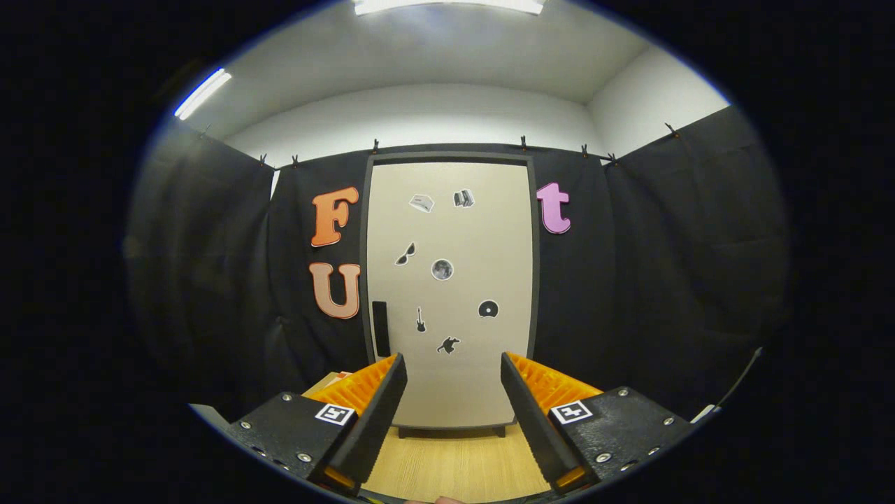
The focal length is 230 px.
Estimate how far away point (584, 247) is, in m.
1.018
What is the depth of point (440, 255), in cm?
45.1
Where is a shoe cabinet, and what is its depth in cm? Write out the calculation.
Pixel: (447, 295)
Edge pixels: (359, 289), (538, 292)
Size in the image = √((538 - 359)² + (292 - 289)²) = 179 px
Real size ≈ 37.3 cm
Depth = focal length × real size / size in the image = 230 × 37.3 / 179 = 47.9 cm
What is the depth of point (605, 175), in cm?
103.1
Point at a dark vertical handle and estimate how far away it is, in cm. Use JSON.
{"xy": [380, 330], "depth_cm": 43.9}
